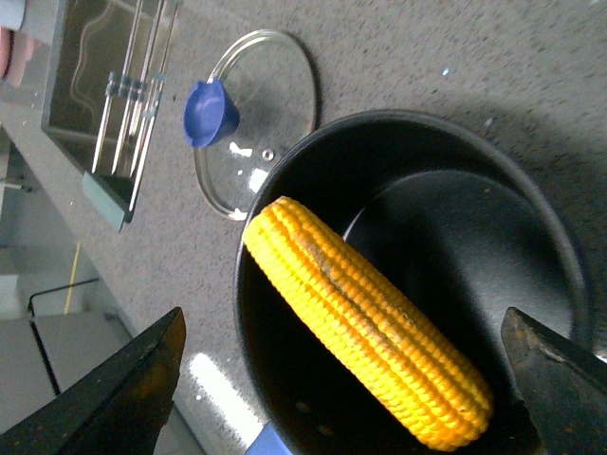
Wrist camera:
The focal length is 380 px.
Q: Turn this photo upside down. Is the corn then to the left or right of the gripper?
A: left
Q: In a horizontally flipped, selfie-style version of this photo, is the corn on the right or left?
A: left
